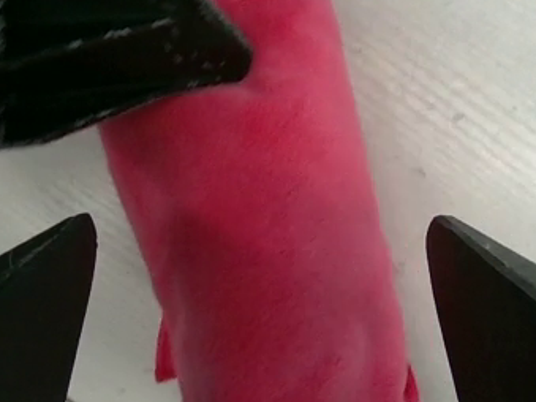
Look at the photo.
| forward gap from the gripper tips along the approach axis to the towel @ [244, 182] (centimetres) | 2.4 |
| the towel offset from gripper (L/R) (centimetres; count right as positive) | -0.5 |
